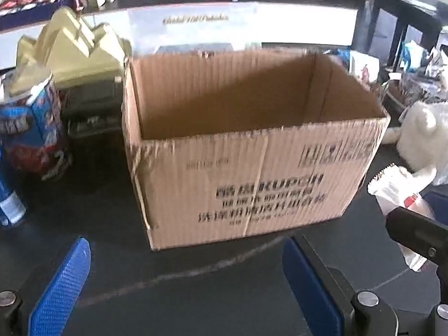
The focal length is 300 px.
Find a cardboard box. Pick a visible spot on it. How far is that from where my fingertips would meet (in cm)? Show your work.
Where the fingertips would meet: pixel (185, 237), depth ≈ 13.1 cm
Cardboard box: pixel (253, 141), depth ≈ 21.6 cm
Ahead = object depth - fingertip depth = 21.6 - 13.1 = 8.5 cm
Right of the fingertips ≈ 5.0 cm
Down from the fingertips ≈ -4.8 cm
Straight-line distance = √(ahead² + right² + down²) = √(8.5² + 5.0² + (-4.8)²) = 11.0 cm
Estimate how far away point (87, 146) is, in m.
0.38
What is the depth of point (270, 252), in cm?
30.5
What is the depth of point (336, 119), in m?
0.32
